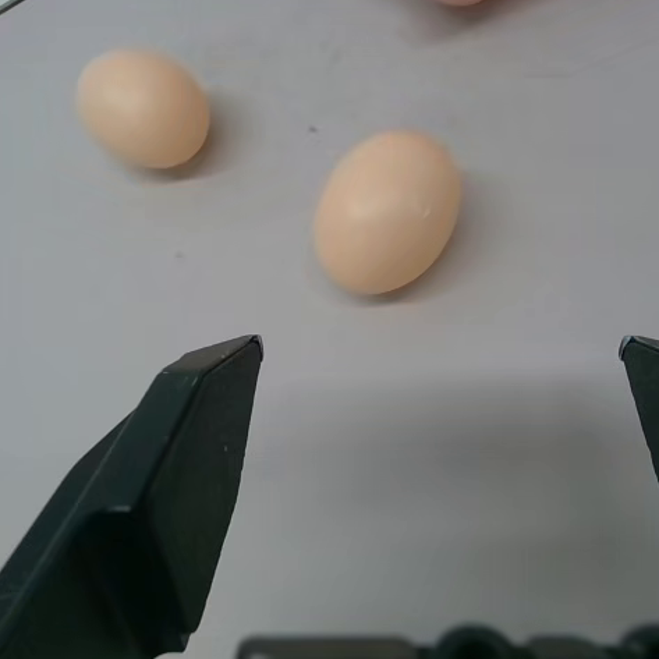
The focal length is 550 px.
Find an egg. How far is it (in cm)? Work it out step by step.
Location: (392, 198)
Edge pixels: (361, 293), (414, 133)
Span in the image = √((414 - 361)² + (293 - 133)²) = 169 px
True span ≈ 4.5 cm
Depth = focal length × true span / span in the image = 550 × 4.5 / 169 = 14.6 cm
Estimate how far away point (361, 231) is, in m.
0.142
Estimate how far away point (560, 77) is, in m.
0.180
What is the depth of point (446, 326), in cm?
15.1
